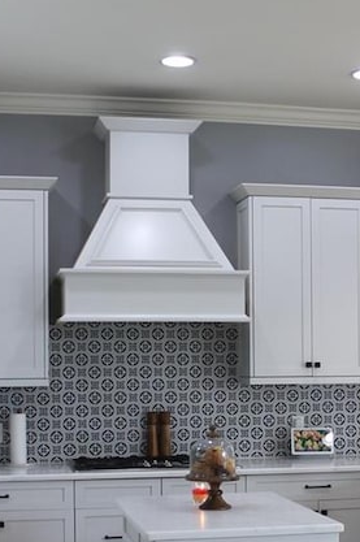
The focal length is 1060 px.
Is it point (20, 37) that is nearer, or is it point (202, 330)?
point (20, 37)

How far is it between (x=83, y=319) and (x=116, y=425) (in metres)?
0.79

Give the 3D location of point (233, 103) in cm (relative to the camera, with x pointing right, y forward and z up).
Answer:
(30, 603, 93)

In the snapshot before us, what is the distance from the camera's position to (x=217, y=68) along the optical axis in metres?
5.29

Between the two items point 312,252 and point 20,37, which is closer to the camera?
point 20,37

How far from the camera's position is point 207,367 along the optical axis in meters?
6.07

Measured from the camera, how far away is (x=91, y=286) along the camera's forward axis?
553 centimetres

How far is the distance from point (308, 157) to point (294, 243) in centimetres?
62

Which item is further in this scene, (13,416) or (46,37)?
(13,416)

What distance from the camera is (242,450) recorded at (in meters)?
6.05

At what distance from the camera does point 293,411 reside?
6.14 meters

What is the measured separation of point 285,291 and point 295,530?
2411 millimetres

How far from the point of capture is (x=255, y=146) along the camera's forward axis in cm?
616

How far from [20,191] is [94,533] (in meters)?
1.80

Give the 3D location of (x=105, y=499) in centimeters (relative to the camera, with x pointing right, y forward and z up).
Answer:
(-38, 536, -116)

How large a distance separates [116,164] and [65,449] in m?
1.58

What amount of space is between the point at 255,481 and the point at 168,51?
223 centimetres

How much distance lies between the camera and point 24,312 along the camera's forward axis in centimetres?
560

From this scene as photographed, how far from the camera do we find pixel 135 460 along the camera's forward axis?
5.64 m

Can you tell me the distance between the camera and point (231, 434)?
606 cm

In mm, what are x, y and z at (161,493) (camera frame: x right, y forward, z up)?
(-96, 5424, -1145)
